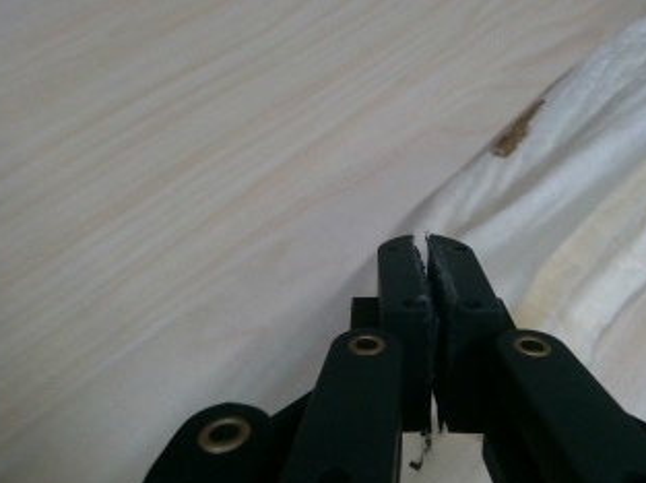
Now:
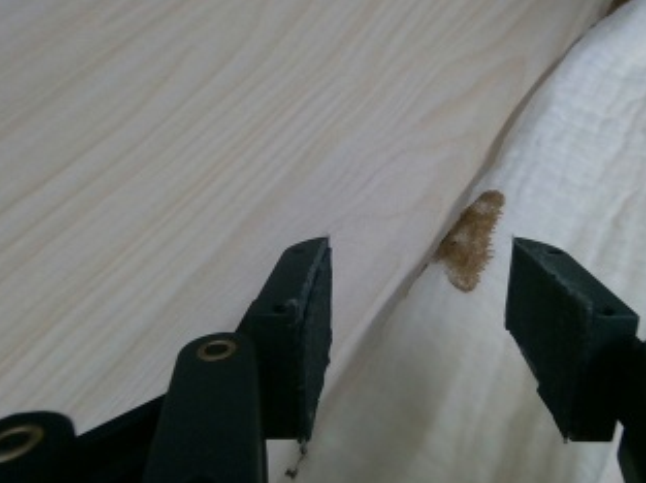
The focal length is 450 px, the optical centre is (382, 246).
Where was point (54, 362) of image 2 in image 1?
[193, 187]
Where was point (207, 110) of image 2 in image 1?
[328, 33]
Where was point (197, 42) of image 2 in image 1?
out of view
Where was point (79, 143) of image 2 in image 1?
[226, 41]
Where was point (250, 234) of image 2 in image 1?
[351, 126]
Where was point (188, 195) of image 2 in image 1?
[306, 91]
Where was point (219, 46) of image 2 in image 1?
out of view
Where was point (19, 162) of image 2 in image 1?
[181, 48]
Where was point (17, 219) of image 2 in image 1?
[176, 87]
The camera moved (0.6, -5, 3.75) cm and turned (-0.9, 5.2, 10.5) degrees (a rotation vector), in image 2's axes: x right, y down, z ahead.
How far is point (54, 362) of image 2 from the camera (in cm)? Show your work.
Same point in image 1: (193, 187)
Lens distortion: small
Without the rotation = (193, 187) rotated by (0.9, -5.2, -10.5) degrees = (134, 218)
Disparity in y = 218 - 362 = -144 px
Pixels from centre = 218 - 246 = -28 px
Depth = (focal length · move down - pixels from centre · move ahead) / disparity = (450 · (-5) - (-28) · 3.75) / (-144) = (-2250 - (-105)) / (-144) = -2145 / (-144) = 14.9 cm
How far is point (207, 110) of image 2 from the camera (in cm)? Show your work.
Same point in image 1: (328, 33)
Lens distortion: small
Without the rotation = (328, 33) rotated by (0.9, -5.2, -10.5) degrees = (246, 38)
Disparity in y = 38 - 110 = -72 px
Pixels from centre = 38 - 246 = -208 px
Depth = (focal length · move down - pixels from centre · move ahead) / disparity = (450 · (-5) - (-208) · 3.75) / (-72) = (-2250 - (-780)) / (-72) = -1470 / (-72) = 20.4 cm
